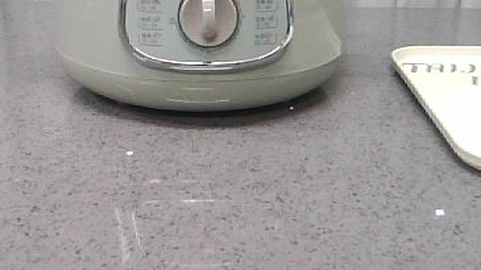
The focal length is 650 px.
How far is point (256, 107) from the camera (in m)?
0.50
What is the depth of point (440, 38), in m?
0.73
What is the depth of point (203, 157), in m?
0.43
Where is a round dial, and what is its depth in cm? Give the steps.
Location: (207, 8)
Edges: (181, 30), (234, 3)
Size in the image = √((234 - 181)² + (30 - 3)²) = 59 px
True size ≈ 4.0 cm
Depth = focal length × true size / size in the image = 650 × 4.0 / 59 = 44.1 cm
